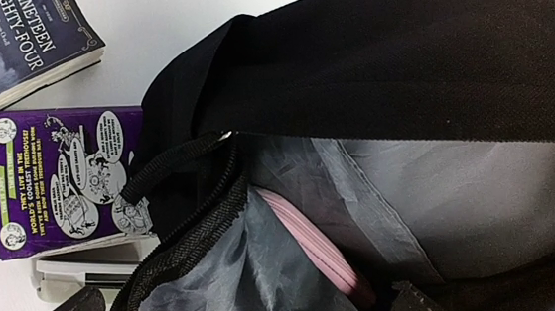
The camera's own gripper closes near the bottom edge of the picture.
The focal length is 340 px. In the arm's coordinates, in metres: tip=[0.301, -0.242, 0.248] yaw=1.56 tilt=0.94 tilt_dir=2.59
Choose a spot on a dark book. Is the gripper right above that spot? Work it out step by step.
Dark book: at (17, 31)
Where the gripper would land: (196, 291)
Offset right in the picture ≈ -0.124 m
Offset up in the picture ≈ 0.200 m
Picture right, in the arm's axes = (cos(yaw), sin(yaw)) = (cos(1.56), sin(1.56)) = (0.011, 1.000)
Picture up, in the arm's axes = (-sin(yaw), cos(yaw)) = (-1.000, 0.011)
Move = offset right × picture right + offset up × picture up = -0.124 × (0.011, 1.000) + 0.200 × (-1.000, 0.011) = (-0.201, -0.122) m
New position = tip + move = (0.301, -0.242) + (-0.201, -0.122) = (0.100, -0.364) m
Length of the move = √((-0.201)² + (-0.122)²) = 0.235 m
Lined up (within 0.02 m)? 0.235 ≥ 0.02, so no
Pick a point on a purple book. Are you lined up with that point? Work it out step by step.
Purple book: at (57, 161)
Where the gripper would land: (196, 291)
Offset right in the picture ≈ -0.055 m
Offset up in the picture ≈ 0.082 m
Picture right, in the arm's axes = (cos(yaw), sin(yaw)) = (cos(1.56), sin(1.56)) = (0.011, 1.000)
Picture up, in the arm's axes = (-sin(yaw), cos(yaw)) = (-1.000, 0.011)
Move = offset right × picture right + offset up × picture up = -0.055 × (0.011, 1.000) + 0.082 × (-1.000, 0.011) = (-0.083, -0.054) m
New position = tip + move = (0.301, -0.242) + (-0.083, -0.054) = (0.218, -0.296) m
Length of the move = √((-0.083)² + (-0.054)²) = 0.099 m
Lined up (within 0.02 m)? 0.099 ≥ 0.02, so no
